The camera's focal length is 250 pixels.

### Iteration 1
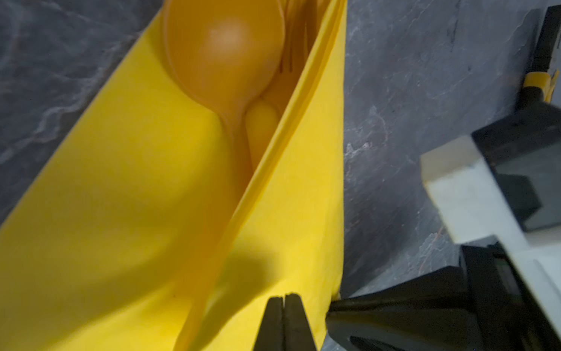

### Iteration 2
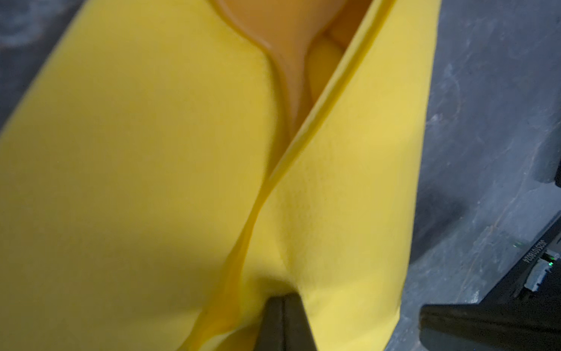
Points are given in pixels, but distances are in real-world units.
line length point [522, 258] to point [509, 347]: 25.5cm
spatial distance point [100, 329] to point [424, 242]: 15.3cm
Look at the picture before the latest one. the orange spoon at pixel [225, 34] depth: 8.2cm
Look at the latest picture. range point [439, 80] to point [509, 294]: 26.5cm
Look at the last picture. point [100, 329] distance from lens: 6.6cm
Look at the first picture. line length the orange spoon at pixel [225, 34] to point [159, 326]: 11.2cm
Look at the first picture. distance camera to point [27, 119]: 7.2cm
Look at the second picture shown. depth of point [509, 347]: 9.2cm
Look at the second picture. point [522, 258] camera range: 27.4cm
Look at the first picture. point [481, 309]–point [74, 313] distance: 16.5cm
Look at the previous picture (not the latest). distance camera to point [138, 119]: 8.4cm
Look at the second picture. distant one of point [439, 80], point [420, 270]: Point [420, 270]
